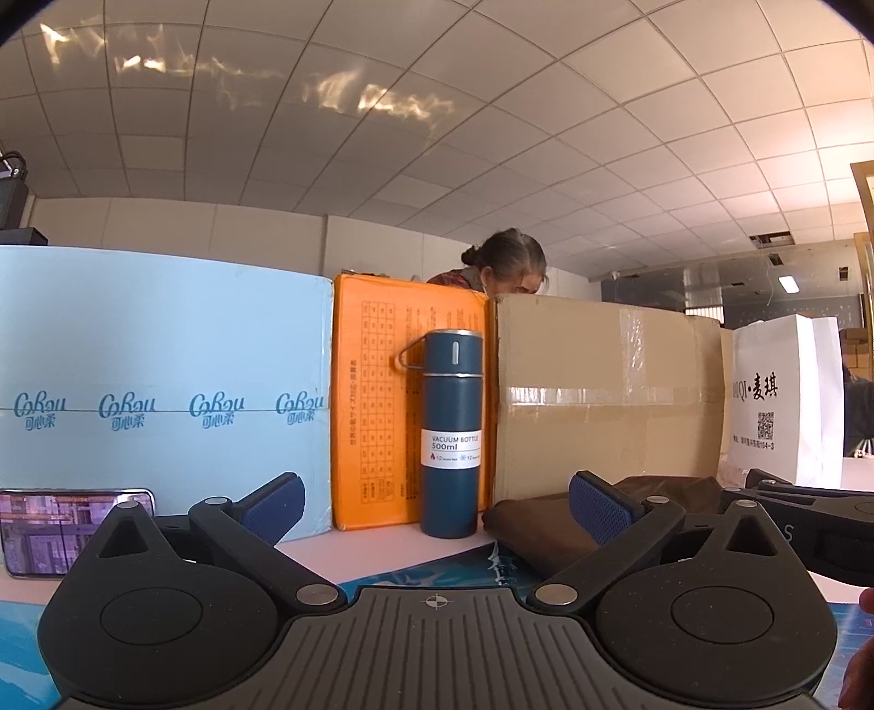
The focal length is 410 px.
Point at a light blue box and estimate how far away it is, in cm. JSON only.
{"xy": [180, 378], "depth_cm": 31.3}
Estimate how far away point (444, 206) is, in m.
3.894
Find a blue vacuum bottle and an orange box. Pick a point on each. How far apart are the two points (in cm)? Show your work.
Blue vacuum bottle: at (453, 353), depth ~ 42.3 cm
Orange box: at (381, 317), depth ~ 46.2 cm
Difference across the image ~ 9.3 cm
Depth difference = 46.2 - 42.3 = 3.9 cm
Distance = sqrt(difference across the image**2 + depth difference**2) = sqrt(9.3**2 + 3.9**2) = 10.1 cm
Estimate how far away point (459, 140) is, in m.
2.669
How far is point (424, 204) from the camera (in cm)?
387.1
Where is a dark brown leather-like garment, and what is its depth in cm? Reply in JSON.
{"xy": [538, 528], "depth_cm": 34.2}
